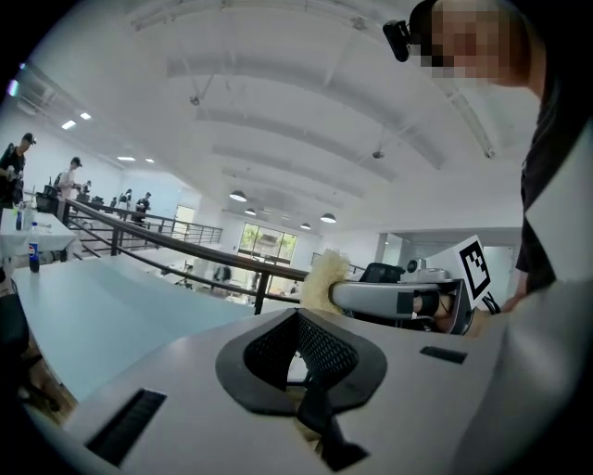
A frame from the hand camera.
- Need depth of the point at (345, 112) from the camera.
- That's 193.6cm.
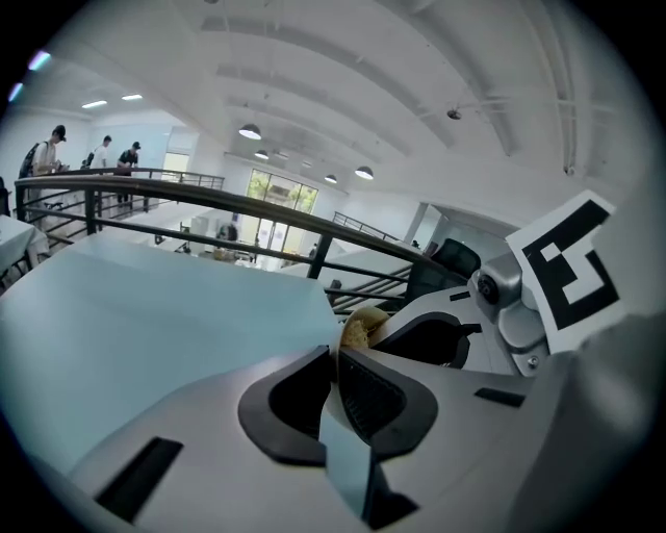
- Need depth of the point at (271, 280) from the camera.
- That's 61.3cm.
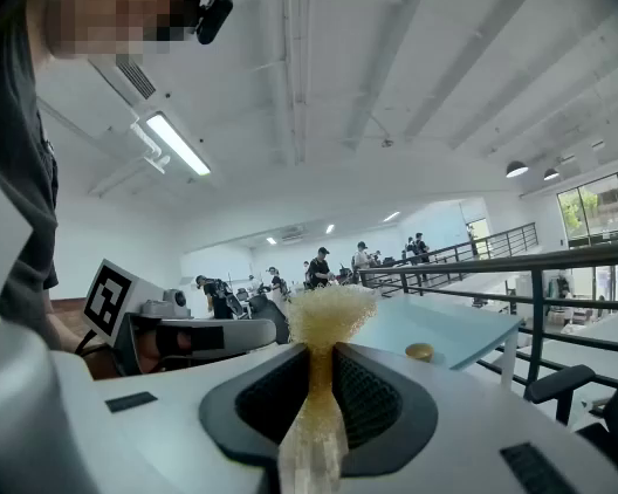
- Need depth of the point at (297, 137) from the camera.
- That's 272.9cm.
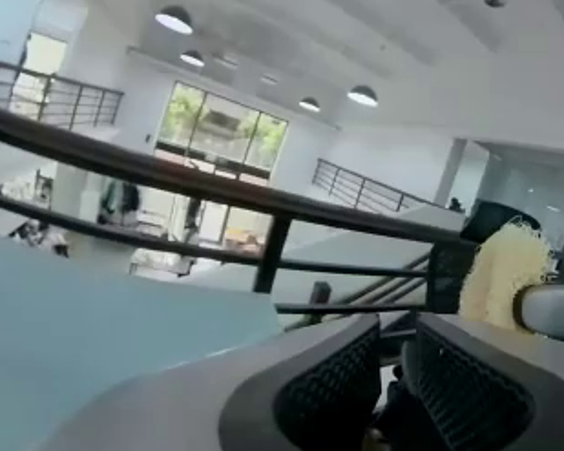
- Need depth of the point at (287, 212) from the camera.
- That's 89.3cm.
